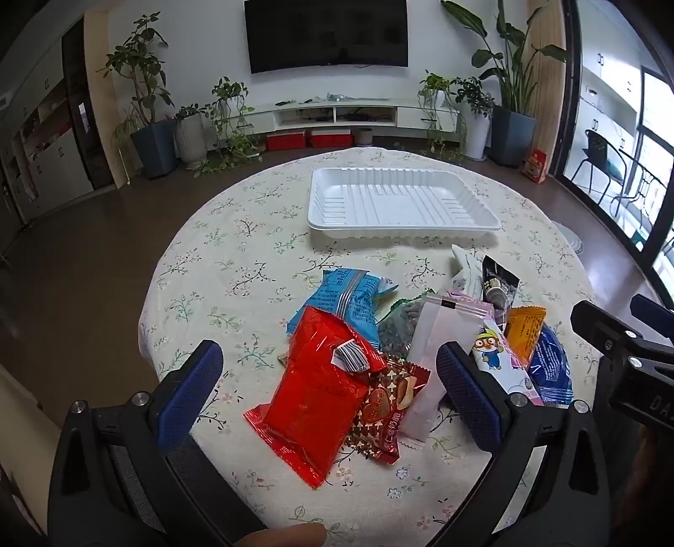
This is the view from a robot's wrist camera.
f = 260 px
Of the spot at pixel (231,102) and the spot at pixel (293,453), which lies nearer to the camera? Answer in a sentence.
Of the two, the spot at pixel (231,102) and the spot at pixel (293,453), the one nearest the camera is the spot at pixel (293,453).
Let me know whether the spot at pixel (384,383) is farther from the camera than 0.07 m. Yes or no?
yes
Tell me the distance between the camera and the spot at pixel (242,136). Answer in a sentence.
Looking through the camera, the spot at pixel (242,136) is about 1.83 m away.
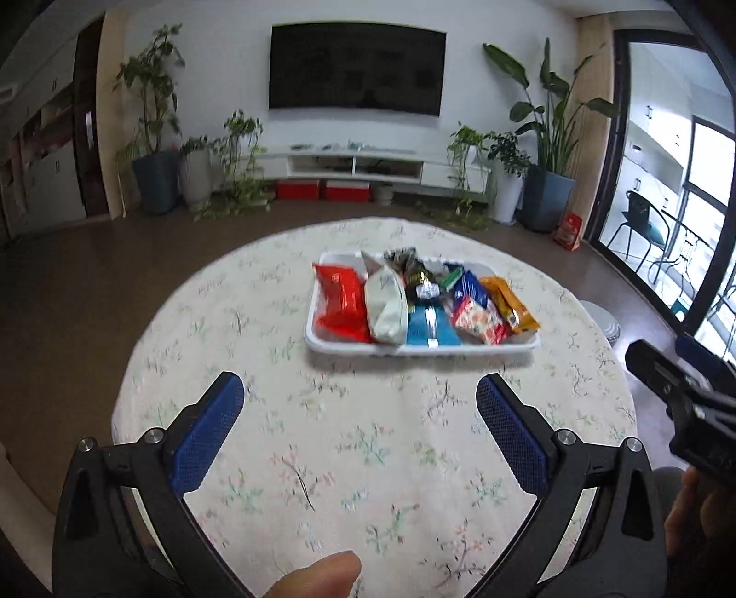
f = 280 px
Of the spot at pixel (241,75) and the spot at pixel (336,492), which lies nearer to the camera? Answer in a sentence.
Of the two, the spot at pixel (241,75) and the spot at pixel (336,492), the one nearest the camera is the spot at pixel (336,492).
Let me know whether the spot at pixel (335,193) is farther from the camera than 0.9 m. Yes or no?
yes
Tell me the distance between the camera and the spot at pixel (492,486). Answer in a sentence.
Looking through the camera, the spot at pixel (492,486) is about 0.19 m away.
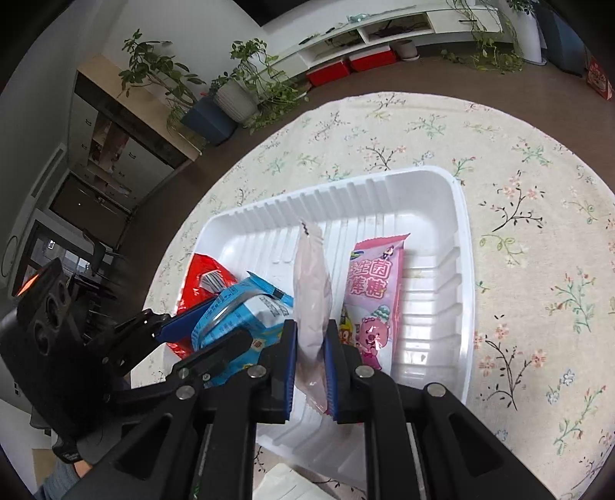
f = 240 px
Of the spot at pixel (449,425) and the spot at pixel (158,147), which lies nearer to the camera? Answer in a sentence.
Of the two, the spot at pixel (449,425) and the spot at pixel (158,147), the one nearest the camera is the spot at pixel (449,425).
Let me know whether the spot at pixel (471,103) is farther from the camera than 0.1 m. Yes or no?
yes
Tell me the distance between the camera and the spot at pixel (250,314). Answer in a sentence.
Looking through the camera, the spot at pixel (250,314) is about 0.14 m away.
